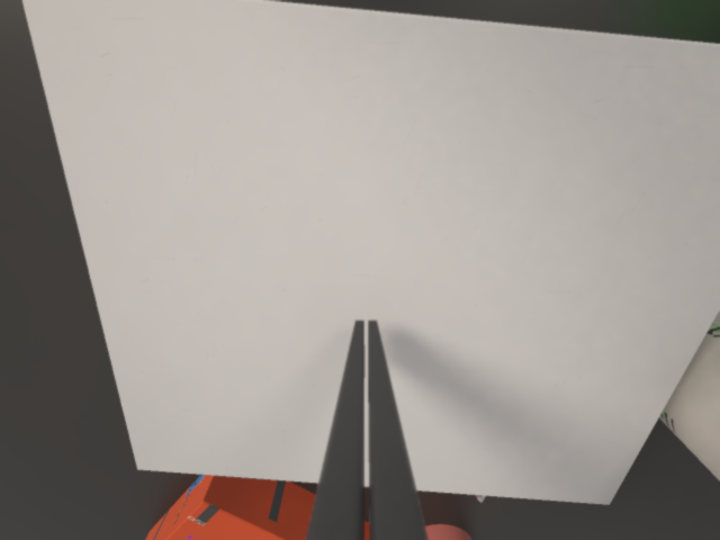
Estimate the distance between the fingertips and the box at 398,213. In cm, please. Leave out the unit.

5.0

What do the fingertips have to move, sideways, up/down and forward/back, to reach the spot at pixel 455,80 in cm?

right 2.8, up 9.1, forward 0.6

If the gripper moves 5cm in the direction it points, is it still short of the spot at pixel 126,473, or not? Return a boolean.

true

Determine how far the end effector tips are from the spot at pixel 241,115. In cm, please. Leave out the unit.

9.1

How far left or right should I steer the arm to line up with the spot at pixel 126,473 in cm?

left 18.0

